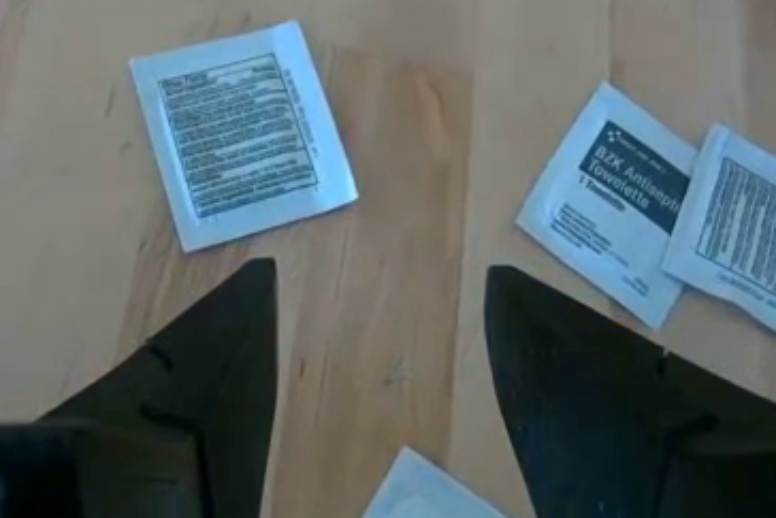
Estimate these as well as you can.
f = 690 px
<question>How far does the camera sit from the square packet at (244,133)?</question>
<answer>~19.1 centimeters.</answer>
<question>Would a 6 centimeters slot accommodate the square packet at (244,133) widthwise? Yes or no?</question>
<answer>Yes.</answer>
